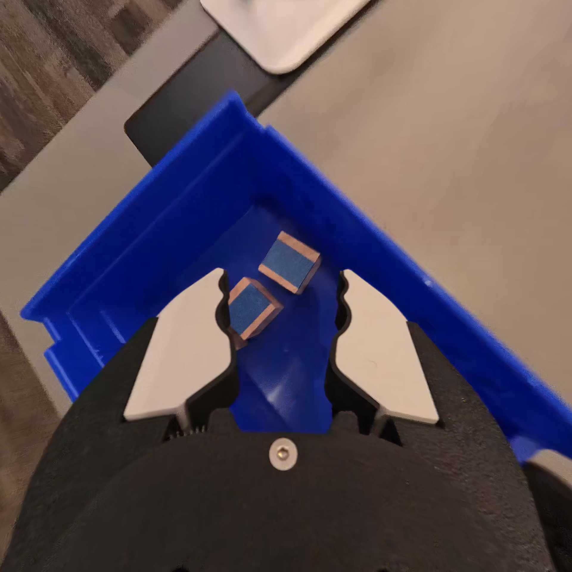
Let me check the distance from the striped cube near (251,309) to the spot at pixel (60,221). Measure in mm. About 288mm.
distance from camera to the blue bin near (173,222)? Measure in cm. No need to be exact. About 20cm.
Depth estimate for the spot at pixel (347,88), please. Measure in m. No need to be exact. About 0.24m.
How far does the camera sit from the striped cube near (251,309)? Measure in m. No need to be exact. About 0.20m.
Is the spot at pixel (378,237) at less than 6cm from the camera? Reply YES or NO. NO.
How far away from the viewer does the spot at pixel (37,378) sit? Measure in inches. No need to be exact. About 48in.
